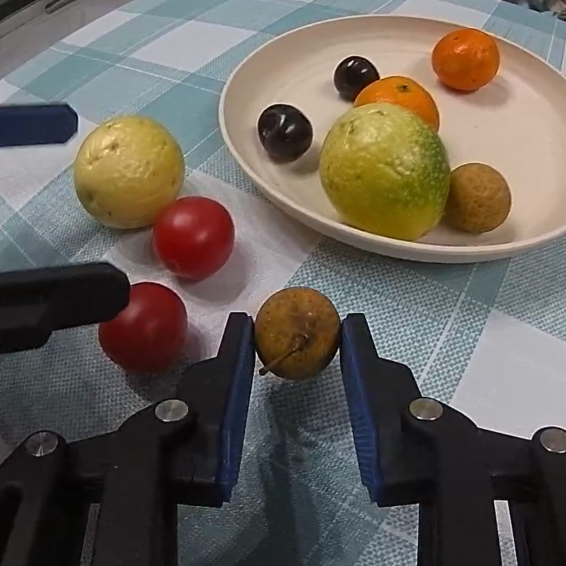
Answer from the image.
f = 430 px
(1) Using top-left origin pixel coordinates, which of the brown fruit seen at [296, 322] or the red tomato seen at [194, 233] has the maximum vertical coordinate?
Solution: the brown fruit
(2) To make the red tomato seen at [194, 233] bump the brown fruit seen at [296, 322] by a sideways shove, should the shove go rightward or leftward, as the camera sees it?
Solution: rightward
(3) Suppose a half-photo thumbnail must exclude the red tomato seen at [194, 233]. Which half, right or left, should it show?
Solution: right
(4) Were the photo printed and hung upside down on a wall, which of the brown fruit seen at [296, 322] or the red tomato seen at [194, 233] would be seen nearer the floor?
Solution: the red tomato
